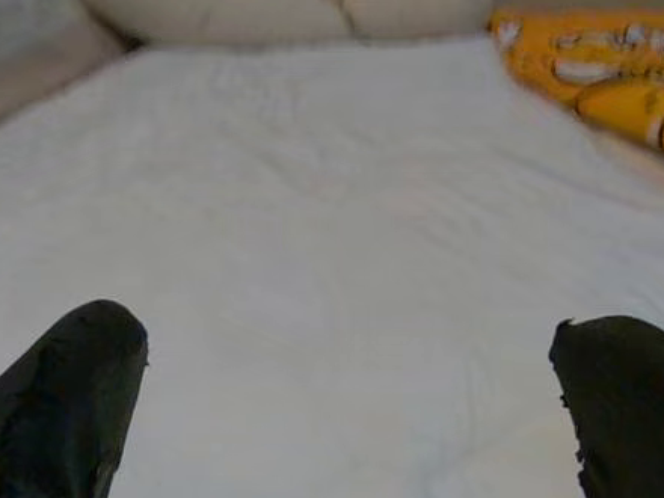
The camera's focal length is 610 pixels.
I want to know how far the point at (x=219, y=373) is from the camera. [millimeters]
about 386 mm

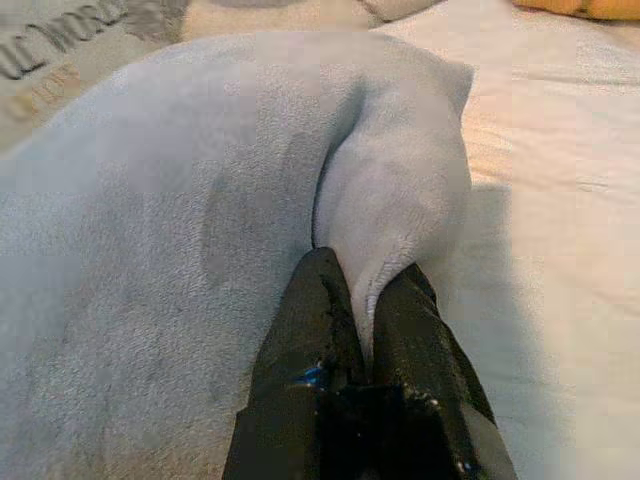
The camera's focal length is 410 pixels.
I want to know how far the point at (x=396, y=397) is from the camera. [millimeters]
about 61 mm

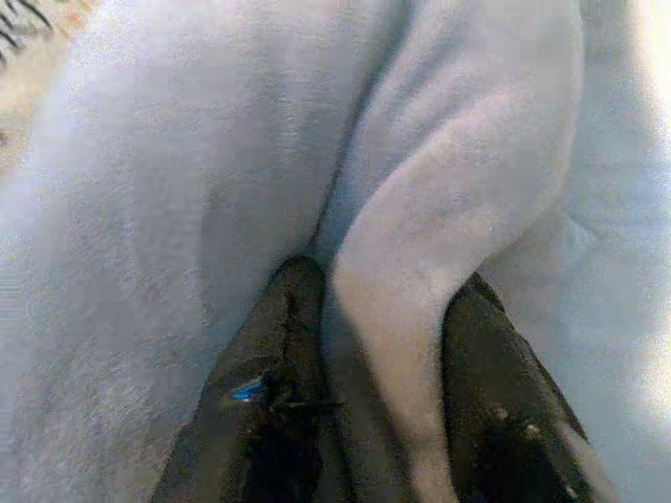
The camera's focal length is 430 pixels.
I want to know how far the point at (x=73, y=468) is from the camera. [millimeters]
about 67 mm

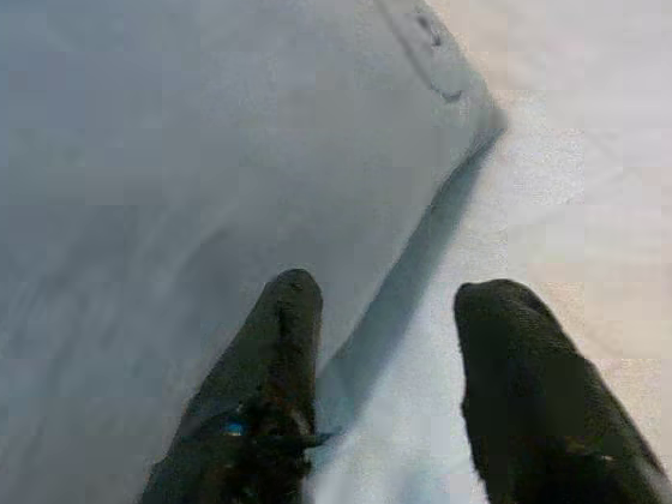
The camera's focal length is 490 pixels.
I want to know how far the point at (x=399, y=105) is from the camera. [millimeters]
about 222 mm

